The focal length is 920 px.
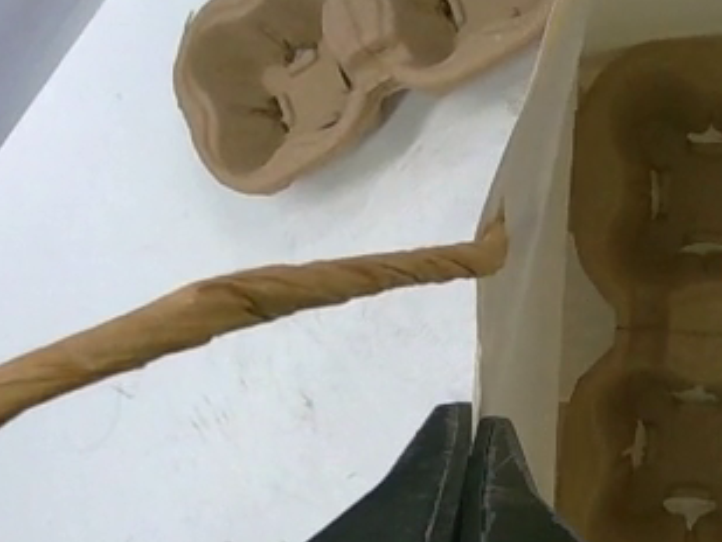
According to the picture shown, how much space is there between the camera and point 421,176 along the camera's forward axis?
1.558ft

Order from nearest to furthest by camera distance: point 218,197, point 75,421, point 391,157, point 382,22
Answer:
point 382,22, point 391,157, point 218,197, point 75,421

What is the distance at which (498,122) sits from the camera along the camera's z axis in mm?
453

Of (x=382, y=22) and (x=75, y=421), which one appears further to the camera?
(x=75, y=421)

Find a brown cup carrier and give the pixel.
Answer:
(709, 318)

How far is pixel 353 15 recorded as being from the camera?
0.44 metres

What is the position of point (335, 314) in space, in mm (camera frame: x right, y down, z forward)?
(-12, 23, 497)

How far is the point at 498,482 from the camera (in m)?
0.11

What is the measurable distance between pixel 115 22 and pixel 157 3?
0.113ft

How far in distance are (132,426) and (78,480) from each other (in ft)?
0.18

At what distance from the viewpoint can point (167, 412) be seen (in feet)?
1.82

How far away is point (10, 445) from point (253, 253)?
22.5cm

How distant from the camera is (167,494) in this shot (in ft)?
1.80

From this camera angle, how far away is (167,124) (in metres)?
0.57

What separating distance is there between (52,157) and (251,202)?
0.528 ft

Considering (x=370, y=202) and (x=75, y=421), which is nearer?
(x=370, y=202)

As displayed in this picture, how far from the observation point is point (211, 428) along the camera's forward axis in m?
0.54

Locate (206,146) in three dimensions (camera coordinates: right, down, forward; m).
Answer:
(-0.075, -0.062, 0.481)
